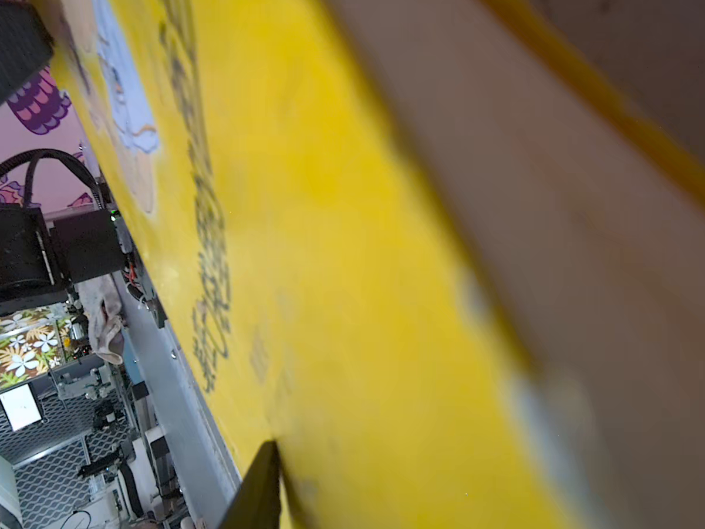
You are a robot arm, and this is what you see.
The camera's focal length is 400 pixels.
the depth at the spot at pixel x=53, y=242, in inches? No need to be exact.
14 in
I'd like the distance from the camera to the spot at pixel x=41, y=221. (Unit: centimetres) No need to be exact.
36 cm
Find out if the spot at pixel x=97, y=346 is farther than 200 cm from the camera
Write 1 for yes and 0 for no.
0
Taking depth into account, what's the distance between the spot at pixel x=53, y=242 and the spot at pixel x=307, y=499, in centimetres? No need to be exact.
38 cm
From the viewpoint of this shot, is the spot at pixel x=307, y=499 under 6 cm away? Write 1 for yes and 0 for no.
0
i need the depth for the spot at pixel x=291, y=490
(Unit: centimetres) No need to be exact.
10 cm
